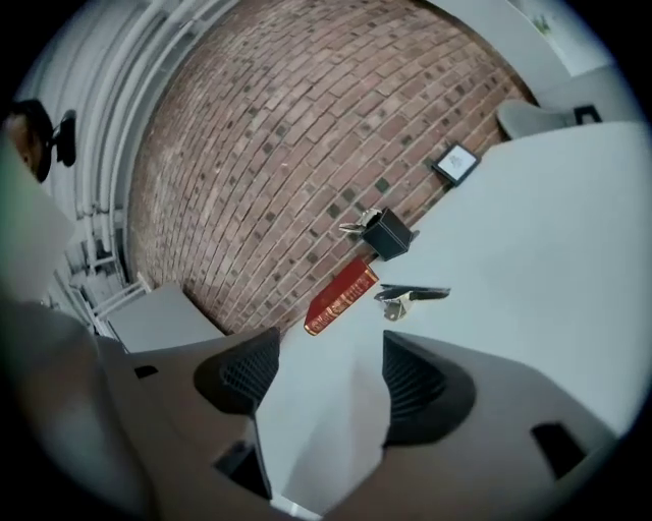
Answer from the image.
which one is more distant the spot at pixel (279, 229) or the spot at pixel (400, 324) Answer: the spot at pixel (279, 229)
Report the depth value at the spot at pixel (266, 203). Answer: 548 millimetres
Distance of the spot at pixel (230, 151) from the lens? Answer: 496 millimetres
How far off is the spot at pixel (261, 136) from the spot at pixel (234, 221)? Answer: 359 millimetres
